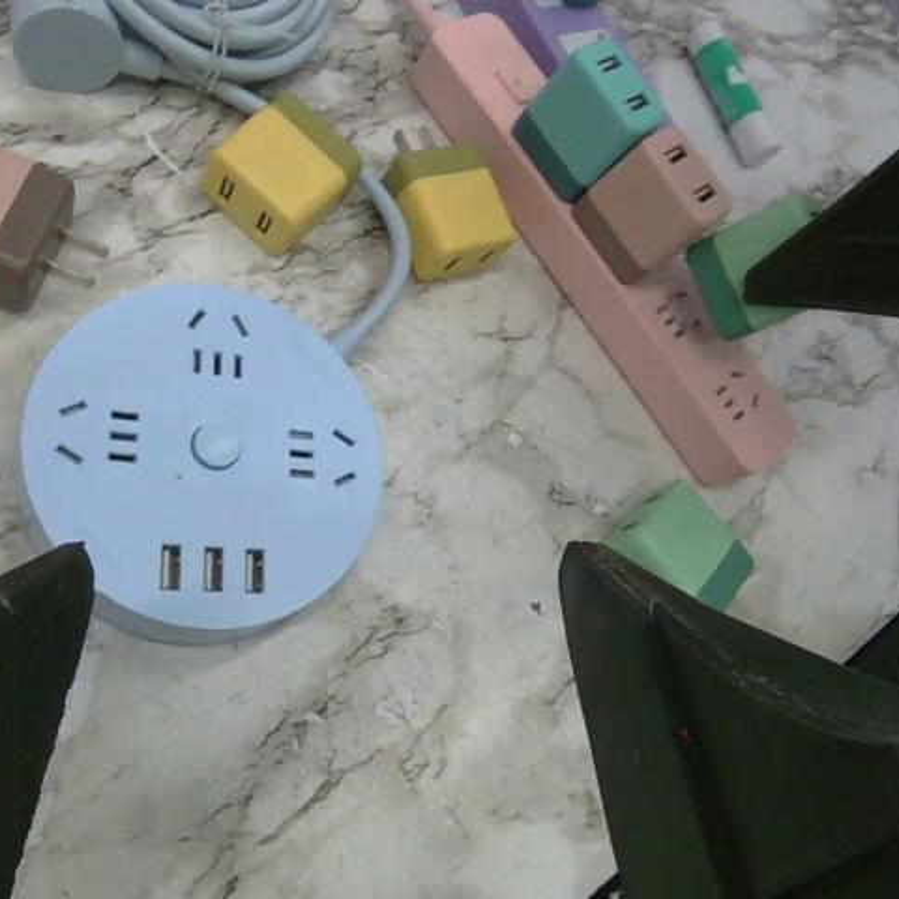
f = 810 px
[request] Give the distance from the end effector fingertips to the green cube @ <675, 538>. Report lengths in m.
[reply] ~0.197 m.
